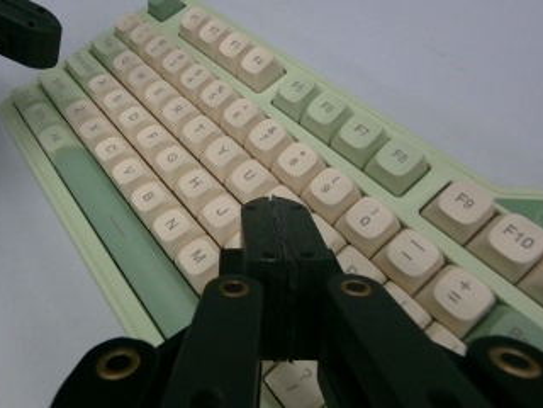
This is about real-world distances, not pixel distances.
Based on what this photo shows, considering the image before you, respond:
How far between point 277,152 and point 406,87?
0.10m

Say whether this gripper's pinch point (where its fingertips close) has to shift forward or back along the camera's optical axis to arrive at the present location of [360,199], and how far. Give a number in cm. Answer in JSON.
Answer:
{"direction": "forward", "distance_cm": 3.0}

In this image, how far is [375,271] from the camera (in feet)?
0.43

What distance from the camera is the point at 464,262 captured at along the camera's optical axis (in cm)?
13.4

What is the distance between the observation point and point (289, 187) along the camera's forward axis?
15.6cm

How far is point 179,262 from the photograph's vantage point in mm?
142

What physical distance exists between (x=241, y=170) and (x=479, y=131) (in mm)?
128

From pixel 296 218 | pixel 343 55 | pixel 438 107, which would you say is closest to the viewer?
pixel 296 218

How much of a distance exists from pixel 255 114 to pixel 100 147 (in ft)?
0.25

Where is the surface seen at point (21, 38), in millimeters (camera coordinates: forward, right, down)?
(151, -109, -73)

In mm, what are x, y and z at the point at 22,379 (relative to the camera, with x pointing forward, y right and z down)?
(148, -107, 76)

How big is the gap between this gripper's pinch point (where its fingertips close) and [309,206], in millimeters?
43

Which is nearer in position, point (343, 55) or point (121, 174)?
point (121, 174)

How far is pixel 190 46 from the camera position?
211 mm

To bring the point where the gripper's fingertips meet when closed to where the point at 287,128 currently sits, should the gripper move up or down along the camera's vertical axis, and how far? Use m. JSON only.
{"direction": "up", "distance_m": 0.041}

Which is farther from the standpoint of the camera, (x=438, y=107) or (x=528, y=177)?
(x=438, y=107)

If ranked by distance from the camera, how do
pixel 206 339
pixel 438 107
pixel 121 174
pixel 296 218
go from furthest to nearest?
pixel 438 107
pixel 121 174
pixel 296 218
pixel 206 339

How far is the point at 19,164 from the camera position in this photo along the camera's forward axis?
21.3 centimetres

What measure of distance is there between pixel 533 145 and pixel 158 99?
0.620 feet

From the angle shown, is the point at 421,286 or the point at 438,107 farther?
the point at 438,107

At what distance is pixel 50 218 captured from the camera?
0.19 m

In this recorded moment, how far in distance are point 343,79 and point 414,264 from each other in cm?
13.8

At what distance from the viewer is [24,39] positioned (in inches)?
5.98

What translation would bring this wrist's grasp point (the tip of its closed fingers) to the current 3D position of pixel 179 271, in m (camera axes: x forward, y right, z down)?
(0.032, -0.036, 0.020)

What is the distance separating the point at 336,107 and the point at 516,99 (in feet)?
0.37

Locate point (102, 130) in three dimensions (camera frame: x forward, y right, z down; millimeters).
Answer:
(181, -86, -38)

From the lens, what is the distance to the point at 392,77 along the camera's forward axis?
225 mm
